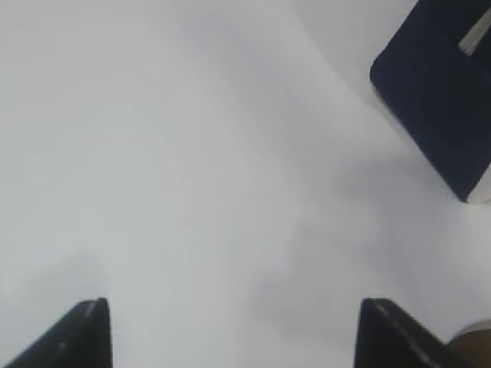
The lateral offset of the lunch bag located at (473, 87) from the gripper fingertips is sixteen centimetres right.
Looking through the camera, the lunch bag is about thirty-seven centimetres away.
